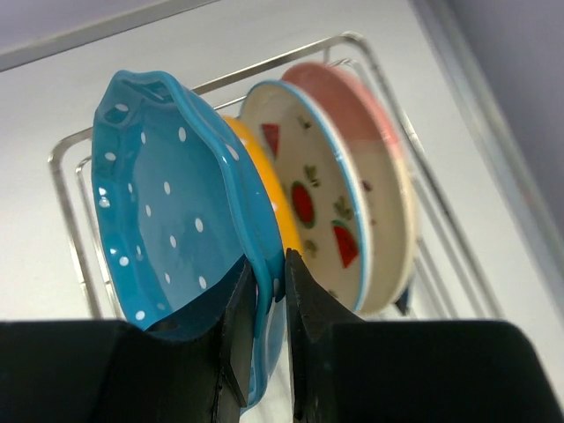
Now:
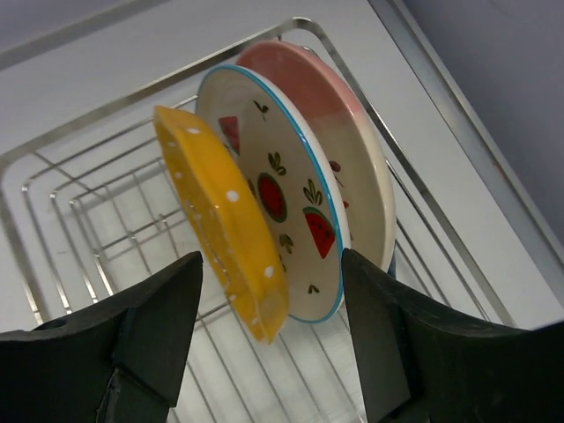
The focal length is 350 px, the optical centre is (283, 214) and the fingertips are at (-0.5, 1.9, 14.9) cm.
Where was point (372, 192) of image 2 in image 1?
[398, 214]
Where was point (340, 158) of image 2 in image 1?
[373, 179]
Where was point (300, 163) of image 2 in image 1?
[334, 180]
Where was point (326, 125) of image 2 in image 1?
[363, 149]
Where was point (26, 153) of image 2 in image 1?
[83, 138]
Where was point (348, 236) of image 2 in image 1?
[371, 253]
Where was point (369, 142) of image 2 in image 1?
[401, 172]
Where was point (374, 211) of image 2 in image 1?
[398, 233]
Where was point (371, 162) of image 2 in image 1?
[401, 190]
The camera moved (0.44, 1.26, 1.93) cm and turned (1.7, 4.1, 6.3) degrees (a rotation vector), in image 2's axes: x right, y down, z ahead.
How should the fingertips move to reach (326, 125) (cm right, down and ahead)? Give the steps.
Same point in image 1: (363, 149)
Lens distortion: small
With the camera's turn undone = (363, 149) rotated by (-1.7, -4.1, -6.3) degrees = (330, 154)
Disparity in y = 154 - 125 = 29 px
Pixels from centre = 154 - 214 = -60 px
Depth = (focal length * move down - pixels from centre * move ahead) / disparity = (350 * 1.26 - (-60) * 1.93) / 29 = (441 - (-115.8)) / 29 = 556.8 / 29 = 19.2 cm
Right of the camera = (x - centre x) * depth / focal length = (326 - 283) * 19.2 / 350 = 2.4 cm
Down from the camera = (y - centre y) * depth / focal length = (125 - 214) * 19.2 / 350 = -4.9 cm
Offset = (right, down, depth) - fingertips = (2.4, -4.9, 19.2) - (-0.5, 1.9, 14.9) = (2.9, -6.8, 4.3) cm
Between the fingers? no
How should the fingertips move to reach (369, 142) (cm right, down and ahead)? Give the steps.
Same point in image 1: (401, 172)
Lens distortion: small
With the camera's turn undone = (401, 172) rotated by (-1.7, -4.1, -6.3) degrees = (369, 172)
Disparity in y = 172 - 142 = 30 px
Pixels from centre = 172 - 214 = -42 px
Depth = (focal length * move down - pixels from centre * move ahead) / disparity = (350 * 1.26 - (-42) * 1.93) / 30 = (441 - (-81.06)) / 30 = 522.06 / 30 = 17.4 cm
Right of the camera = (x - centre x) * depth / focal length = (369 - 283) * 17.4 / 350 = 4.3 cm
Down from the camera = (y - centre y) * depth / focal length = (142 - 214) * 17.4 / 350 = -3.6 cm
Offset = (right, down, depth) - fingertips = (4.3, -3.6, 17.4) - (-0.5, 1.9, 14.9) = (4.8, -5.5, 2.5) cm
Between the fingers? no
